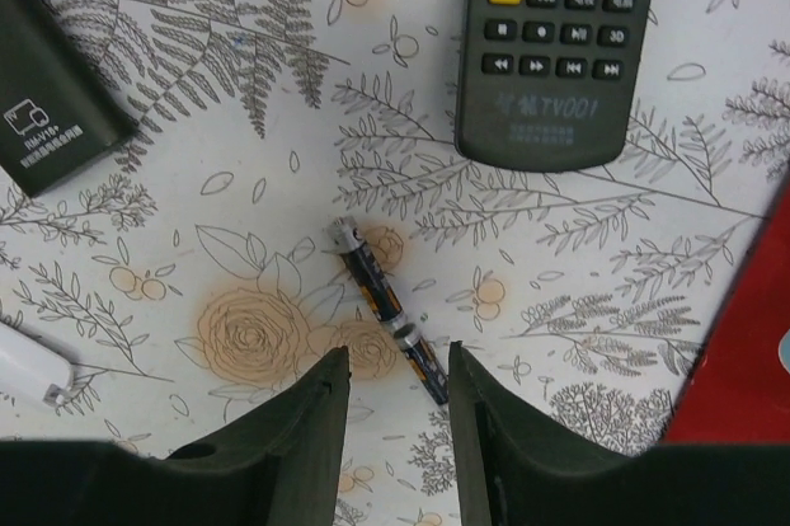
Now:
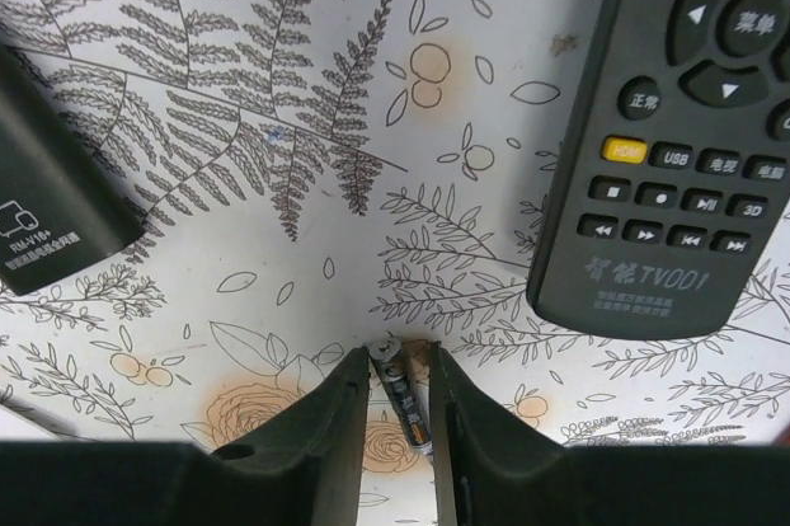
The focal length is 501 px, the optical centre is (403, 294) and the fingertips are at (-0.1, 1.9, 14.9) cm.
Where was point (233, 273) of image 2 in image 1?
[213, 175]
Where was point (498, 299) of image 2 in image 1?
[442, 179]
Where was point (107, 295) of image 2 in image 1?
[106, 207]
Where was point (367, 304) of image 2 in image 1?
[330, 194]
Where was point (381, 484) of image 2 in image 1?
[365, 394]
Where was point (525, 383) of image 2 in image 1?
[479, 265]
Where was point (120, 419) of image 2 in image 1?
[119, 341]
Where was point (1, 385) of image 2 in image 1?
[13, 312]
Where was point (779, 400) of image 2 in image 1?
[711, 265]
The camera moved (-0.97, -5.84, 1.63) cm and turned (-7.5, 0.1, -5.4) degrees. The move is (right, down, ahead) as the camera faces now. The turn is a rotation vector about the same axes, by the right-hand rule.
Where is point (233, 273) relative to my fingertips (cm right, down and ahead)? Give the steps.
Same point in image 1: (213, 175)
Lens distortion: small
With the camera's turn undone = (213, 175) rotated by (7.5, -0.1, 5.4) degrees = (219, 84)
Parallax in y = 84 − 273 = -189 px
Pixels from centre = 84 − 294 = -210 px
Depth = (focal length × move down − pixels from centre × move ahead) ÷ parallax = (501 × (-5.84) − (-210) × 1.63) ÷ (-189) = (-2925.84 − (-342.3)) ÷ (-189) = -2583.54 ÷ (-189) = 13.7 cm
Right of the camera = (x − centre x) × depth ÷ focal length = (233 − 403) × 13.7 ÷ 501 = -4.6 cm
Down from the camera = (y − centre y) × depth ÷ focal length = (273 − 294) × 13.7 ÷ 501 = -0.6 cm
Offset = (right, down, depth) − fingertips = (-4.6, -0.6, 13.7) − (-0.1, 1.9, 14.9) = (-4.5, -2.5, -1.2) cm
Between the fingers? no
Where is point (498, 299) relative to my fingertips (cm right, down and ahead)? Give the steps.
Same point in image 1: (442, 179)
Lens distortion: small
With the camera's turn undone = (442, 179) rotated by (7.5, -0.1, 5.4) degrees = (457, 112)
Parallax in y = 112 − 299 = -187 px
Pixels from centre = 112 − 294 = -182 px
Depth = (focal length × move down − pixels from centre × move ahead) ÷ parallax = (501 × (-5.84) − (-182) × 1.63) ÷ (-187) = (-2925.84 − (-296.66)) ÷ (-187) = -2629.18 ÷ (-187) = 14.1 cm
Right of the camera = (x − centre x) × depth ÷ focal length = (498 − 403) × 14.1 ÷ 501 = 2.7 cm
Down from the camera = (y − centre y) × depth ÷ focal length = (299 − 294) × 14.1 ÷ 501 = 0.1 cm
Offset = (right, down, depth) − fingertips = (2.7, 0.1, 14.1) − (-0.1, 1.9, 14.9) = (2.8, -1.8, -0.8) cm
Between the fingers? maybe
